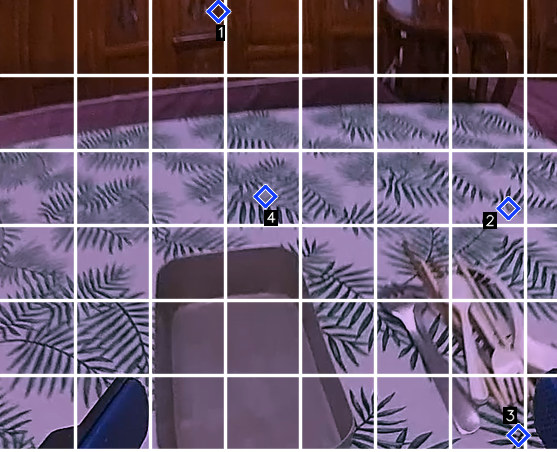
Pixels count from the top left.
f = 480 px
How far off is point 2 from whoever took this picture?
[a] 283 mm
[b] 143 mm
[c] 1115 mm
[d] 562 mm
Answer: [d] 562 mm
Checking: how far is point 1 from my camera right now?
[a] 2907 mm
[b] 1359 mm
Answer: [b] 1359 mm
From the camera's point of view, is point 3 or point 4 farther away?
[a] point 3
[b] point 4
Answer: [b] point 4
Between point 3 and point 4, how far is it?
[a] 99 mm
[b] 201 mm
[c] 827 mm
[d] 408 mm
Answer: [d] 408 mm
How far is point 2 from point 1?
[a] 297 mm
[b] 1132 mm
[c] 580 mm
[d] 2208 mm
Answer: [b] 1132 mm
